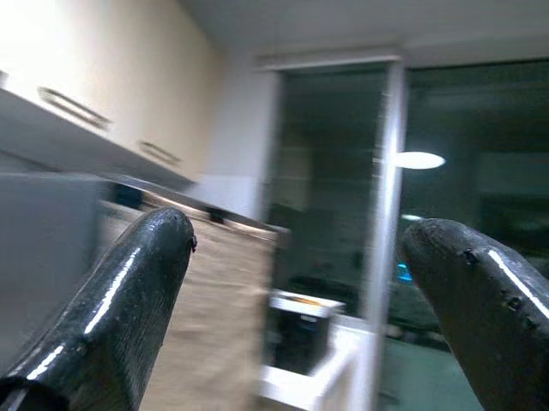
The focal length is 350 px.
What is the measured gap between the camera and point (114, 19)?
35.58 inches

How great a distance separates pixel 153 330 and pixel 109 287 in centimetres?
1.9

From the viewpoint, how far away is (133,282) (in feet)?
0.213

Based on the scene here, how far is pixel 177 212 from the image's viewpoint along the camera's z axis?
95 mm

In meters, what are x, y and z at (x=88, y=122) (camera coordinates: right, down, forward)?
(-0.465, -0.207, 0.869)

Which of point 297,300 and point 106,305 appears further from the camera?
point 297,300

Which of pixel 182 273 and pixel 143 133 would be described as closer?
pixel 182 273

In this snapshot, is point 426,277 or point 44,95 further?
point 44,95

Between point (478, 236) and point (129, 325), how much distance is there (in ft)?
0.243

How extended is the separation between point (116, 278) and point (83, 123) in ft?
3.070

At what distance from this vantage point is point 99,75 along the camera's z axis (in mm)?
882

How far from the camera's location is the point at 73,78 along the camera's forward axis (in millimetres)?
839

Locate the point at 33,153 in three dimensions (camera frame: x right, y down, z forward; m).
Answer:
(-0.655, -0.140, 0.944)

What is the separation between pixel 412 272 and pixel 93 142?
0.995 m

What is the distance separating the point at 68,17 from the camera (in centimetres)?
82.8

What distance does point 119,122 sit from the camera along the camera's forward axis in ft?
3.049

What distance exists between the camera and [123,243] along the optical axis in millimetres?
73
